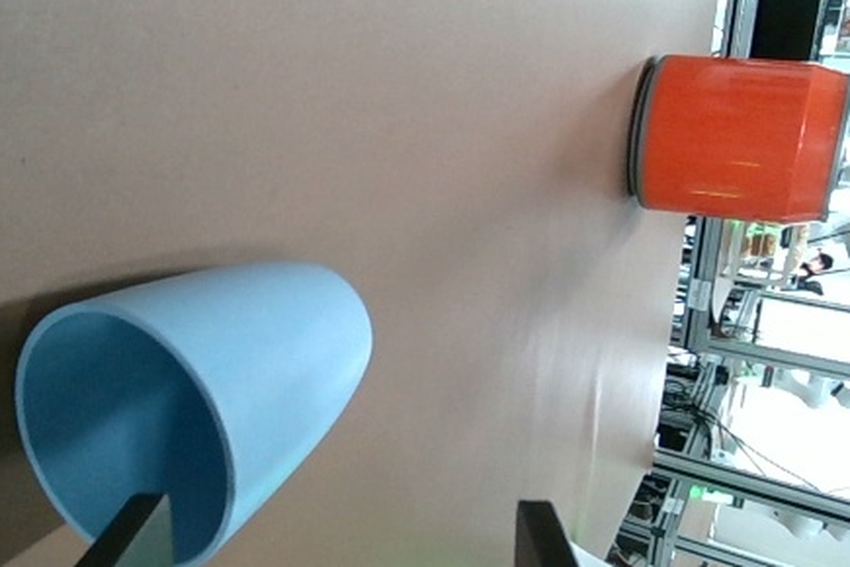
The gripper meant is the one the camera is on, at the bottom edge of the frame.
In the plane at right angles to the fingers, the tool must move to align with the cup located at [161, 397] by sixty-eight millimetres to the left and ten millimetres up.
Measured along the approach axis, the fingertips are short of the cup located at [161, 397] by ninety-four millimetres.
